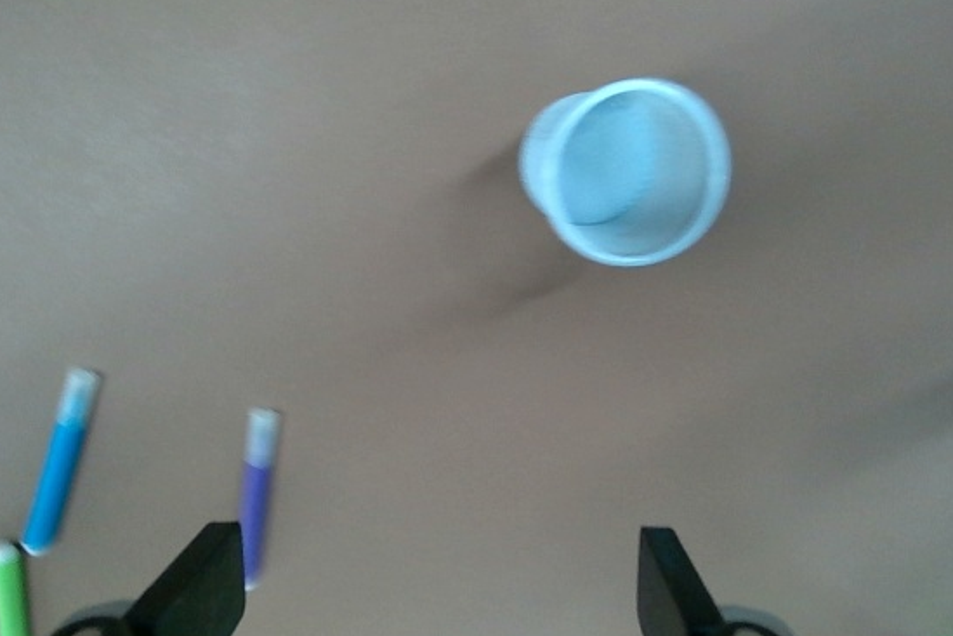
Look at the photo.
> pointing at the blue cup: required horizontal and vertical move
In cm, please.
Right by 9.5 centimeters, up by 11.3 centimeters
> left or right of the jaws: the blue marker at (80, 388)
Left
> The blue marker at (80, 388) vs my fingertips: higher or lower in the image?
Higher
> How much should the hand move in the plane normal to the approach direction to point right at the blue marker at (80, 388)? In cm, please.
Left by 24.5 centimeters, down by 2.8 centimeters
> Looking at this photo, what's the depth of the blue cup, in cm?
~41.7 centimeters
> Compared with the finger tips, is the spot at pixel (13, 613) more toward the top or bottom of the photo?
Bottom
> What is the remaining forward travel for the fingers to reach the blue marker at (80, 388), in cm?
~25.6 centimeters
